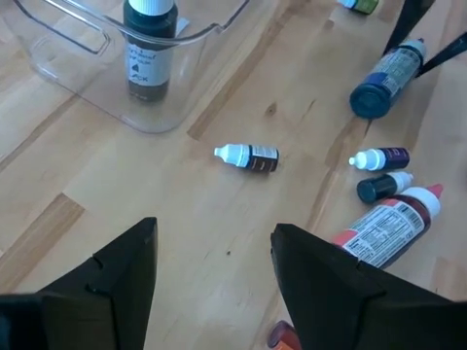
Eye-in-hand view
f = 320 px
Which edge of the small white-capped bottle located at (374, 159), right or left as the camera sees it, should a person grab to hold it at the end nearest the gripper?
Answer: left
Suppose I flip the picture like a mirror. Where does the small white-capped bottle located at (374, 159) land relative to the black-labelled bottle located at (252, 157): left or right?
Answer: left
